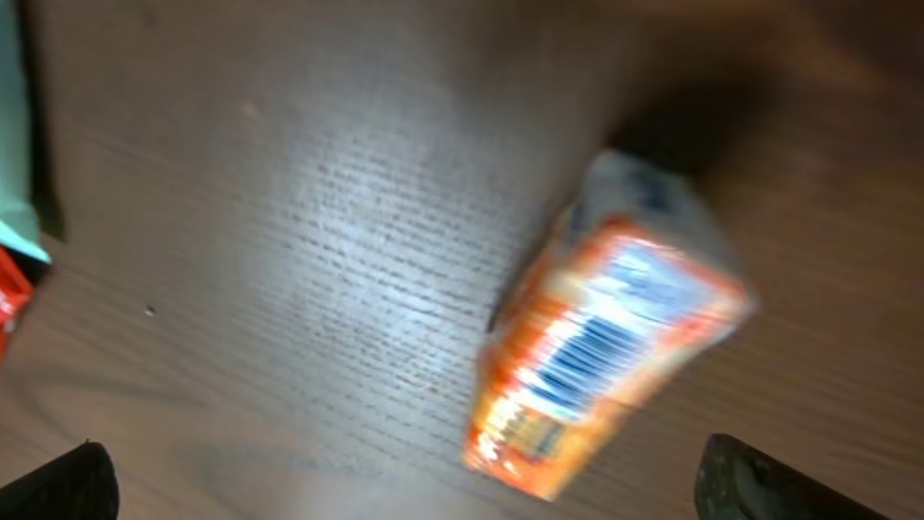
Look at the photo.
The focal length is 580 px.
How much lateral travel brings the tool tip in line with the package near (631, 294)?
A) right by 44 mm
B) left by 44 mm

A) right by 44 mm

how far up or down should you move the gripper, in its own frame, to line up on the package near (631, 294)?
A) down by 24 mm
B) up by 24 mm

B) up by 24 mm

